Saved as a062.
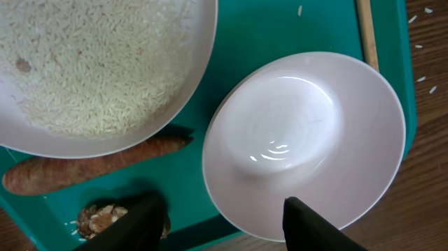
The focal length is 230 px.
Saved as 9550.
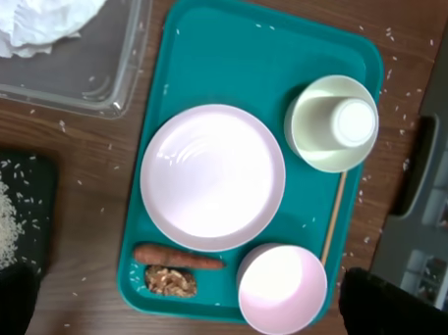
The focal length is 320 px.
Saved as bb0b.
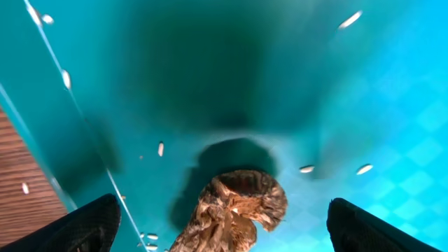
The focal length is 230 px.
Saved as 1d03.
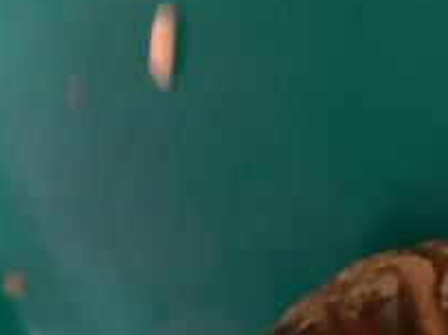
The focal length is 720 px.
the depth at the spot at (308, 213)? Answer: 7.7 centimetres.
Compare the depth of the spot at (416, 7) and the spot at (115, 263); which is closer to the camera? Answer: The spot at (416, 7).
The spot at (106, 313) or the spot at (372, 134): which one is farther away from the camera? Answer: The spot at (106, 313).
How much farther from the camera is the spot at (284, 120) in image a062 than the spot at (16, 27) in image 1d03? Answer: 9.4 centimetres.
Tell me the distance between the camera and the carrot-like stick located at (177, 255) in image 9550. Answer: 40.0 centimetres.
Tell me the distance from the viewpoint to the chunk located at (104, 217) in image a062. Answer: 17.0 centimetres.
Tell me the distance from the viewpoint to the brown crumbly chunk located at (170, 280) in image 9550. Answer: 40.6 centimetres.
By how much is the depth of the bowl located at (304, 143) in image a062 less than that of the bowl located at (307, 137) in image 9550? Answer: 22.1 centimetres.
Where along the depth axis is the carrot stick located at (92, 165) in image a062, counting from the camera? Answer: 15.1 centimetres.
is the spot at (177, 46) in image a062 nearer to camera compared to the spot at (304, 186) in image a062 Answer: Yes.
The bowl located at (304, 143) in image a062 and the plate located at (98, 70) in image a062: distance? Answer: 15.4 centimetres.
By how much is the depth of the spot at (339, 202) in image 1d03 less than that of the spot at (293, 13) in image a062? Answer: 7.5 centimetres.
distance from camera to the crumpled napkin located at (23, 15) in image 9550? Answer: 30.4 centimetres.
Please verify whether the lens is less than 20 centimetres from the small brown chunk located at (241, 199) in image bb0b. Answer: Yes.
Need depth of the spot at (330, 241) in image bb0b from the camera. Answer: 12.7 centimetres.
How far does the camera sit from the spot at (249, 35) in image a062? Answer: 15.3 centimetres.
